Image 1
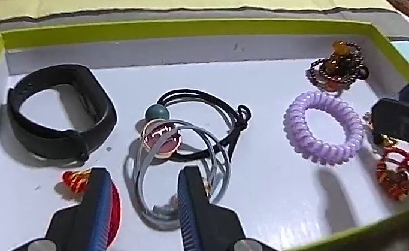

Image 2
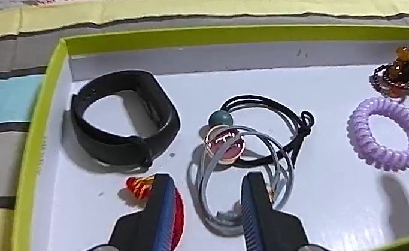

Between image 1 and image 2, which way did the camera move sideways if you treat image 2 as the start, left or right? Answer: right
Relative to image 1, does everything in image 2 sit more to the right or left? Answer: right
